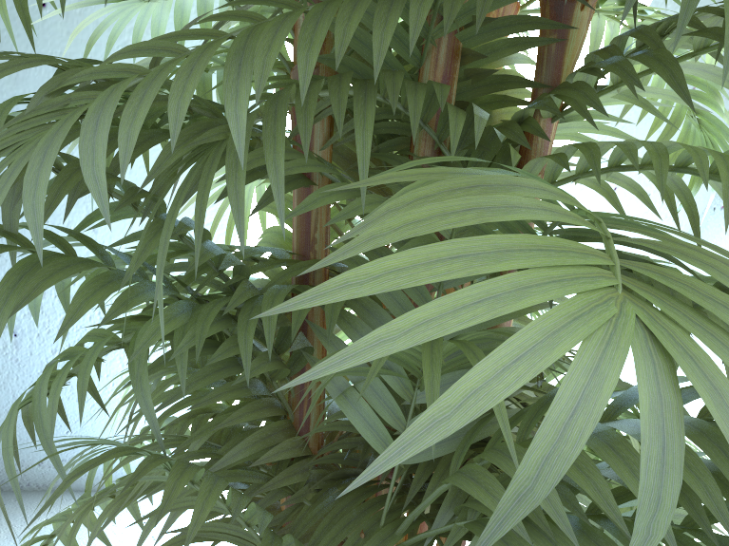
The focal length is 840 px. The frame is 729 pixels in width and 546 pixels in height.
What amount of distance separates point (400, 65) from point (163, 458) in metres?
0.31

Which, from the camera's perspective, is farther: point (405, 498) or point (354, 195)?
point (405, 498)

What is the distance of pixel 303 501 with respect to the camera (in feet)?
1.97

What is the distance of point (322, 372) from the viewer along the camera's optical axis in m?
0.20

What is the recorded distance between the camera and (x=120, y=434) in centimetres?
230

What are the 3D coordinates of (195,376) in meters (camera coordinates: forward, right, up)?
(0.58, -0.12, -0.07)

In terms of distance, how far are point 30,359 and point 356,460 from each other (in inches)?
62.8

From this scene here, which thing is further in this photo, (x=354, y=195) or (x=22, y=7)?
(x=22, y=7)

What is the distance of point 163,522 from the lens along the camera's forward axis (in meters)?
2.32

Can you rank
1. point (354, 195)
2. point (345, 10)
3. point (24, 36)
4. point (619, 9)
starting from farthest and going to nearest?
point (24, 36), point (619, 9), point (354, 195), point (345, 10)

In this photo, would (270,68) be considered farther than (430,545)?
No

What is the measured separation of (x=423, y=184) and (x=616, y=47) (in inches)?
10.5

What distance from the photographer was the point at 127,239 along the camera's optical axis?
2.03ft

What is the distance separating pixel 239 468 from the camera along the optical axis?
617mm

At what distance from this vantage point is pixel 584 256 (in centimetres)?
24

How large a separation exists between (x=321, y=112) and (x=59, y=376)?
251mm

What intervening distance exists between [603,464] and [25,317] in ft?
5.53

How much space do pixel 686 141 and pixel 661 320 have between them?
0.71m

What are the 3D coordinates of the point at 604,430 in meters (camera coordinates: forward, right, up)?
(0.43, 0.12, -0.08)

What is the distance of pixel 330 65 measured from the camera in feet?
1.91

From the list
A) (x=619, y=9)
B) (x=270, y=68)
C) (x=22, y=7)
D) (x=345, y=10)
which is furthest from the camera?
(x=619, y=9)

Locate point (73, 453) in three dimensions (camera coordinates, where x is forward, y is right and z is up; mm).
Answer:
(2326, -791, -491)

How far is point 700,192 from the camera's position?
1986mm
